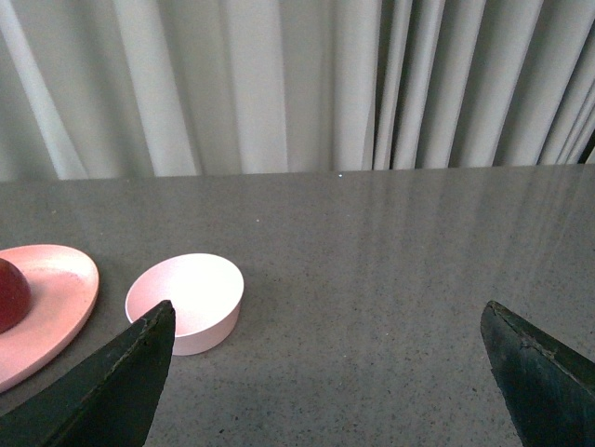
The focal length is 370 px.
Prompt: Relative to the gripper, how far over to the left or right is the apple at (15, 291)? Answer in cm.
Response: My estimate is 31.4 cm left.

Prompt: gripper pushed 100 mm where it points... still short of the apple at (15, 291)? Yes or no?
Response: Yes

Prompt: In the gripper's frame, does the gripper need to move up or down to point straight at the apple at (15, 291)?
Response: Move down.

